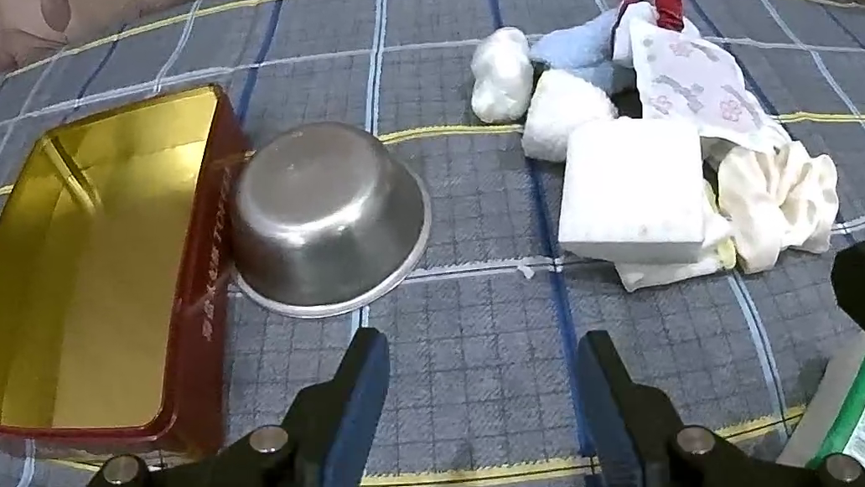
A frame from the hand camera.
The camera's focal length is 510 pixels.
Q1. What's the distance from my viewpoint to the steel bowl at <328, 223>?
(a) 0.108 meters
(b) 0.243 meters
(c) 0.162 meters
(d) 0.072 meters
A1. (b) 0.243 meters

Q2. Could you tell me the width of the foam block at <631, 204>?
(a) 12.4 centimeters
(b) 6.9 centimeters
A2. (b) 6.9 centimeters

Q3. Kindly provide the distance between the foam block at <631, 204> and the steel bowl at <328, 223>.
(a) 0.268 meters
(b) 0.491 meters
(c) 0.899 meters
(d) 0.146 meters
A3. (d) 0.146 meters

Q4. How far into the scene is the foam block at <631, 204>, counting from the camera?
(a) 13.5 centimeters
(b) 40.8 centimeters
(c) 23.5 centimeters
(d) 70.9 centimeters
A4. (c) 23.5 centimeters

